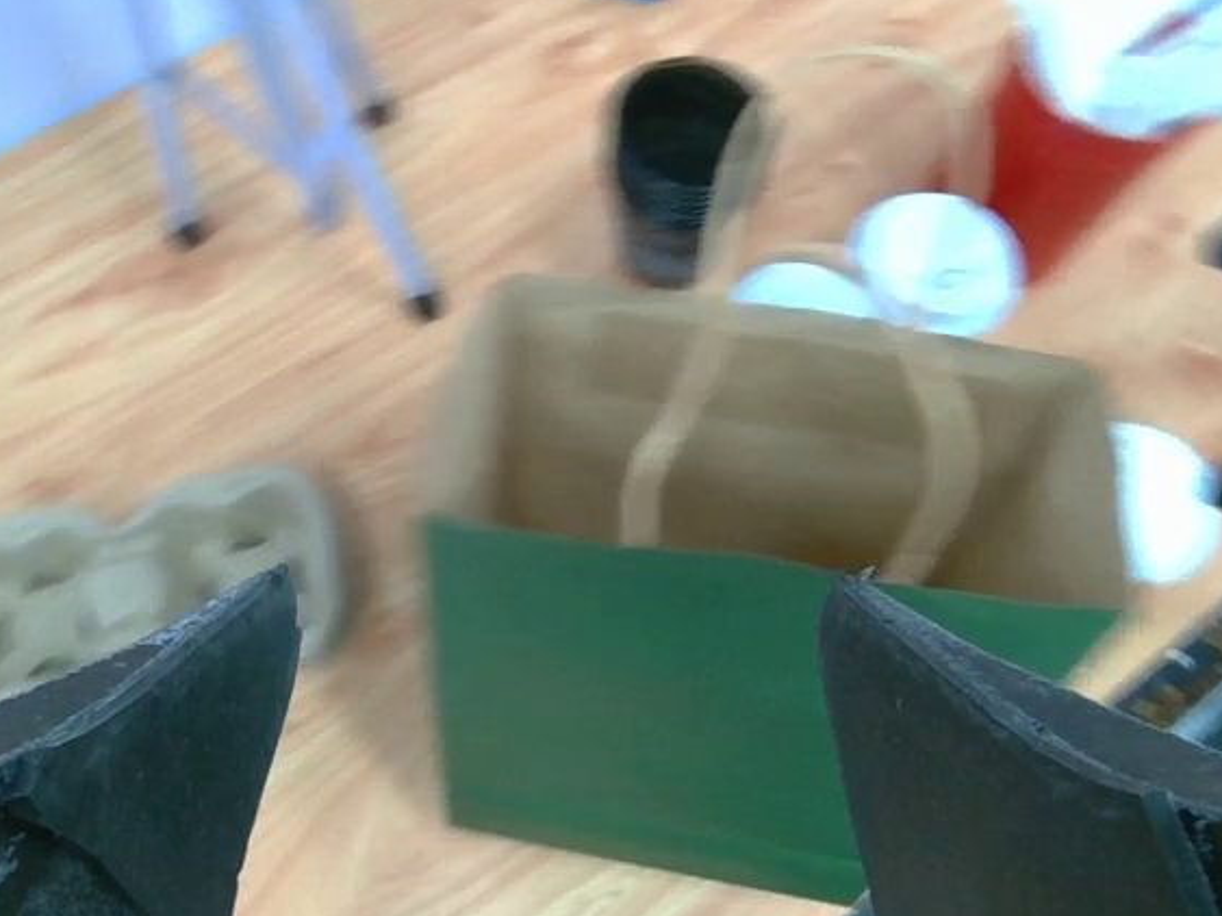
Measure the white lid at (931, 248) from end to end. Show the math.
Real span ≈ 9.1 cm
Edge pixels: (878, 206), (1009, 309)
Apparent span = √((1009 - 878)² + (309 - 206)²) = 167 px
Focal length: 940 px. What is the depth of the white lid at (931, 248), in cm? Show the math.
Depth = focal length × real span / apparent span = 940 × 9.1 / 167 = 51.2 cm
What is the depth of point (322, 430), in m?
0.582
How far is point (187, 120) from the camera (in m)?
0.652
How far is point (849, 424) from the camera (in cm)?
36.7
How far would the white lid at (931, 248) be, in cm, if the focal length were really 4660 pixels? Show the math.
Depth = focal length × real span / apparent span = 4660 × 9.1 / 167 = 253.9 cm
